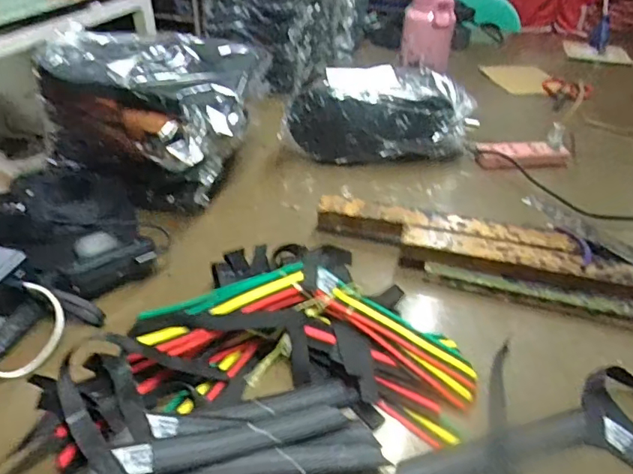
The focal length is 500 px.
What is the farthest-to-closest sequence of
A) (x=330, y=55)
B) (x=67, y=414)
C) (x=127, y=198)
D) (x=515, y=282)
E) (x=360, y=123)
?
(x=330, y=55)
(x=360, y=123)
(x=127, y=198)
(x=515, y=282)
(x=67, y=414)

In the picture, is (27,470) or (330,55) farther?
(330,55)

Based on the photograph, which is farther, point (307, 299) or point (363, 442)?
point (307, 299)

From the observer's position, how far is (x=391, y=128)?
78.2cm

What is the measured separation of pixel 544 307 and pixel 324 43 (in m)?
0.798

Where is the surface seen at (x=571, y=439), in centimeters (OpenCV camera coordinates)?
(22.8, 18.1, 44.6)

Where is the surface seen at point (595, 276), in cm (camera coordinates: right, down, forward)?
(31.5, 4.4, 56.3)

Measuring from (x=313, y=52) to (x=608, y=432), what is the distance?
35.42 inches

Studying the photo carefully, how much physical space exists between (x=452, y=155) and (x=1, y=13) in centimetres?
134.3

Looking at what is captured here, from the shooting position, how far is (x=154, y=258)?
592 mm

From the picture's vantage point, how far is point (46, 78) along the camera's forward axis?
2.112 feet

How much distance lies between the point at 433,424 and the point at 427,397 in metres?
0.024

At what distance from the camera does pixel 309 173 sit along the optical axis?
839 mm

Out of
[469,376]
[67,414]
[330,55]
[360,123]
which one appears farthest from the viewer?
[330,55]

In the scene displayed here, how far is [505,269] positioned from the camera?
0.578 meters

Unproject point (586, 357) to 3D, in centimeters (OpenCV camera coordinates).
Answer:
(28.7, 12.8, 53.0)

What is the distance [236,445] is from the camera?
42.4 centimetres

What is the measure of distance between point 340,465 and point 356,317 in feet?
0.462

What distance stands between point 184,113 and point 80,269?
0.216 meters

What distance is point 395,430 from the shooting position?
1.478ft

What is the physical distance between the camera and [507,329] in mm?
545

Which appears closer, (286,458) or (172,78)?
(286,458)

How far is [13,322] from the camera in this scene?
0.536 m
